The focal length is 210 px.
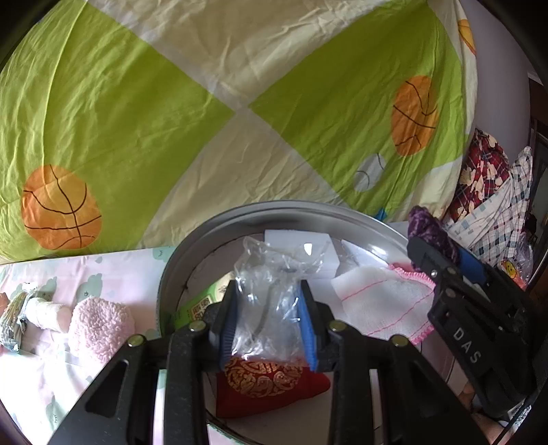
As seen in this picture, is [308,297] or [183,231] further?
[183,231]

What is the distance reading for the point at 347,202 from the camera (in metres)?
0.326

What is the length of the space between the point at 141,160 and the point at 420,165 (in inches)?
17.92

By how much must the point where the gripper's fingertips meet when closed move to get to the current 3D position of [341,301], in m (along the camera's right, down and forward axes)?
(0.076, 0.035, 0.067)

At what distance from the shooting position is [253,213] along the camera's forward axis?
257 mm

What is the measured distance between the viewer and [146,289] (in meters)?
0.205

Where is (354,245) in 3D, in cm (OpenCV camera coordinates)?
(12.4, 1.7, 28.0)

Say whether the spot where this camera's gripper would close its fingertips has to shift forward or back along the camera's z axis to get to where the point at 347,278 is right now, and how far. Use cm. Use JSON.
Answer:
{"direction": "forward", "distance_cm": 6.9}

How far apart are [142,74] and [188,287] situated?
0.217 m

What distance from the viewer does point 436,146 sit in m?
0.295

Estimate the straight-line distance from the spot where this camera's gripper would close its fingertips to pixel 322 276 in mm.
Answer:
123

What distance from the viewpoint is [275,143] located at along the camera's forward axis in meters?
0.239

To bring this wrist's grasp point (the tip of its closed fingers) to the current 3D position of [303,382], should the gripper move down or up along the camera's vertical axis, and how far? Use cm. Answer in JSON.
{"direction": "down", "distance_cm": 6.9}

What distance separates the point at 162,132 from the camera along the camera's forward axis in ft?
0.568

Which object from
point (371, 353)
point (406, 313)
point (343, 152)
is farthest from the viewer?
point (343, 152)

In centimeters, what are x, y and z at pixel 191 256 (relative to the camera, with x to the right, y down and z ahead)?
(-7.7, 2.3, 20.0)

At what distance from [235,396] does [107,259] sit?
252 millimetres

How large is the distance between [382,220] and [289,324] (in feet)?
1.164

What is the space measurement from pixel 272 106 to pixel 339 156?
12.6 centimetres

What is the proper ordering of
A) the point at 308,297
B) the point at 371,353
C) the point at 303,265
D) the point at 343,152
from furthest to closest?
the point at 343,152 > the point at 303,265 > the point at 308,297 > the point at 371,353

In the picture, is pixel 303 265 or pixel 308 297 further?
pixel 303 265

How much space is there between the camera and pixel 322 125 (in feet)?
0.790

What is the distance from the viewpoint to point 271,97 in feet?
0.627

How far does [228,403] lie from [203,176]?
9.06 inches

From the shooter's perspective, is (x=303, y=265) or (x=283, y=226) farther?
(x=283, y=226)

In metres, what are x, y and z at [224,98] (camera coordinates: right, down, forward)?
(-0.042, -0.134, 0.173)

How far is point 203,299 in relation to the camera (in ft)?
0.497
